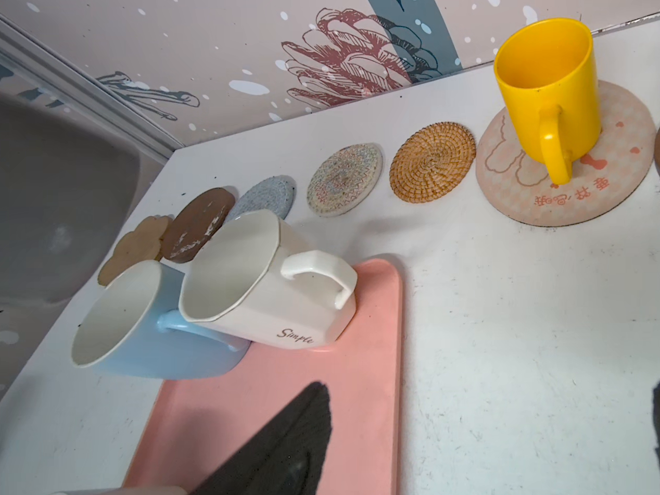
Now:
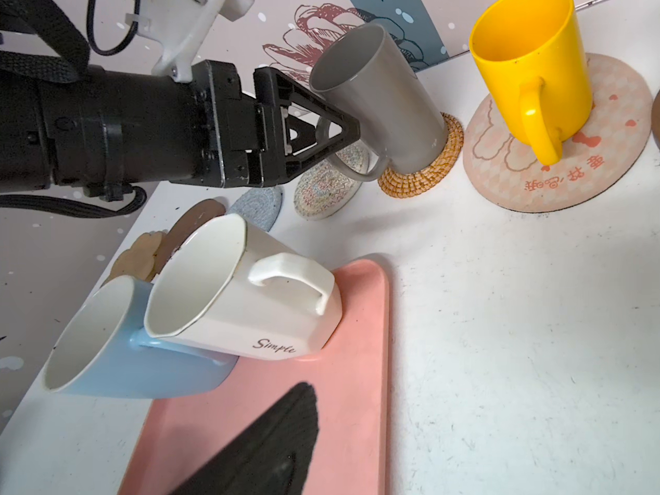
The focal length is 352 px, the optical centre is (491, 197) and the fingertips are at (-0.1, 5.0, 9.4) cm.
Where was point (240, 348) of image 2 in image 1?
[265, 336]
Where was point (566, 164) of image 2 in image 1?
[574, 184]
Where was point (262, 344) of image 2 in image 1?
[285, 334]
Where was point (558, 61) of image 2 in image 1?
[575, 92]
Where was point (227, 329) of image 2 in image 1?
[256, 318]
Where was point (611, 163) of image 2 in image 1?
[615, 186]
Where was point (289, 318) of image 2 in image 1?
[312, 310]
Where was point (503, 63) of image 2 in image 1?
[525, 90]
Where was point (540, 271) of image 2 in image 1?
[546, 281]
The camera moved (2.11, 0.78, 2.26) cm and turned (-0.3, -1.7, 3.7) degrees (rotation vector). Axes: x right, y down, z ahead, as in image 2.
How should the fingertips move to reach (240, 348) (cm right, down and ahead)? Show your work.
In image 1: (265, 336)
Lens distortion: small
Corrected for the turn = (265, 336) rotated by (0.3, 1.7, -3.7) degrees = (289, 345)
Disparity in x = 289 − 240 = 49 px
Pixels from centre = 289 − 491 = -202 px
Depth = (focal length × move right − pixels from centre × move ahead) / disparity = (352 × 2.11 − (-202) × 2.26) / 49 = (742.72 − (-456.52)) / 49 = 1199.24 / 49 = 24.5 cm
Right of the camera ≈ -17.6 cm
Down from the camera ≈ 9.9 cm
From the fingertips = (right, down, depth) − fingertips = (-17.6, 9.9, 24.5) − (-0.1, 5.0, 9.4) = (-17.5, 4.9, 15.1) cm
Is that point where the fingertips would close? no
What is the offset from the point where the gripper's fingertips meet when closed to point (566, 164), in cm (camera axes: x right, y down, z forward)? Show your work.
In image 1: (574, 184)
Lens distortion: small
Corrected for the turn = (574, 184) rotated by (0.3, 1.7, -3.7) degrees = (584, 176)
Disparity in x = 584 − 566 = 18 px
Pixels from centre = 584 − 491 = 93 px
Depth = (focal length × move right − pixels from centre × move ahead) / disparity = (352 × 2.11 − 93 × 2.26) / 18 = (742.72 − 210.18) / 18 = 532.54 / 18 = 29.6 cm
Right of the camera ≈ 6.3 cm
Down from the camera ≈ -2.6 cm
From the fingertips = (right, down, depth) − fingertips = (6.3, -2.6, 29.6) − (-0.1, 5.0, 9.4) = (6.4, -7.6, 20.2) cm
Is that point where the fingertips would close? no
